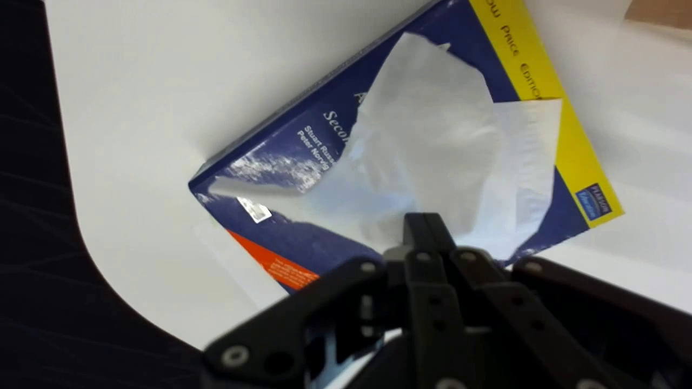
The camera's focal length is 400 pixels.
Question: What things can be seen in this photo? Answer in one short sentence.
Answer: A blue book with a crumpled white tissue on it, a white surface and a black gripper are in view.

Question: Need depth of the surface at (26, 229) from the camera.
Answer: 115.8 centimeters

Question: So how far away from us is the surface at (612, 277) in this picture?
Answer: 35.1 centimeters

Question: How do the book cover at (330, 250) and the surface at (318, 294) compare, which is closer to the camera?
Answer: the surface at (318, 294)

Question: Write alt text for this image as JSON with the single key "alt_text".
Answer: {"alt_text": "A black robot gripper over a thin white sheet lying on a blue and yellow book"}

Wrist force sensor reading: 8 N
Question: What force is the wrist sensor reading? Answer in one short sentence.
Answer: The wrist force sensor reads 8 N.

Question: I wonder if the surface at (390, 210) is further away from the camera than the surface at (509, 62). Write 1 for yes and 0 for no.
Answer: 0

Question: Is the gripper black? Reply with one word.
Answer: Yes

